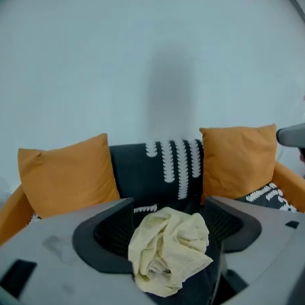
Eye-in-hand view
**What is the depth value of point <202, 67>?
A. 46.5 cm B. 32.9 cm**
B

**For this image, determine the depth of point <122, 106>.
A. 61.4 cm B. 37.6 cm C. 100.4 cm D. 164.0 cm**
B

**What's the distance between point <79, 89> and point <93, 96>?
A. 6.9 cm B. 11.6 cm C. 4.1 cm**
A

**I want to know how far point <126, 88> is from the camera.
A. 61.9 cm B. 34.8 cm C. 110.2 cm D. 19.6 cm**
B

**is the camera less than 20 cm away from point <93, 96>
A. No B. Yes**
A

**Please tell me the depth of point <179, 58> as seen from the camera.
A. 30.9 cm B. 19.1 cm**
A

